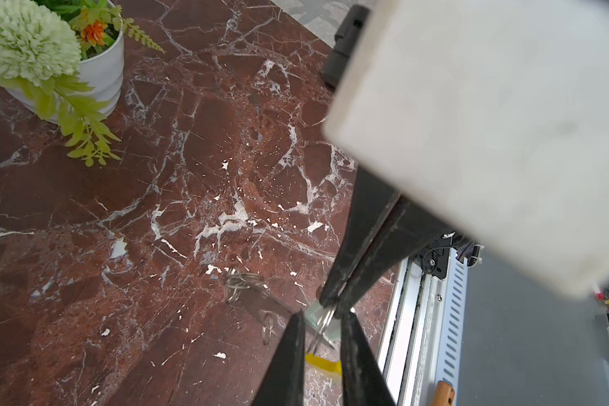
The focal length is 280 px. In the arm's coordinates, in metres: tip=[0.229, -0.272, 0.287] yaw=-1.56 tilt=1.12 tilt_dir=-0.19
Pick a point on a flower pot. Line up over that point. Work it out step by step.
Flower pot: pixel (98, 71)
Going straight down, the gripper lands at: (223, 365)
Gap right in the picture ≈ -0.186 m
Gap up in the picture ≈ 0.240 m
Picture right, in the arm's axes = (cos(yaw), sin(yaw)) = (cos(-1.56), sin(-1.56)) = (0.011, -1.000)
Picture up, in the arm's axes = (-sin(yaw), cos(yaw)) = (1.000, 0.011)
Move = gap right × picture right + gap up × picture up = -0.186 × (0.011, -1.000) + 0.240 × (1.000, 0.011) = (0.238, 0.189) m
New position = tip + move = (0.229, -0.272) + (0.238, 0.189) = (0.467, -0.083) m
Distance to move = √(0.238² + 0.189²) = 0.304 m
Lined up already (within 0.02 m)? 0.304 ≥ 0.02, so no
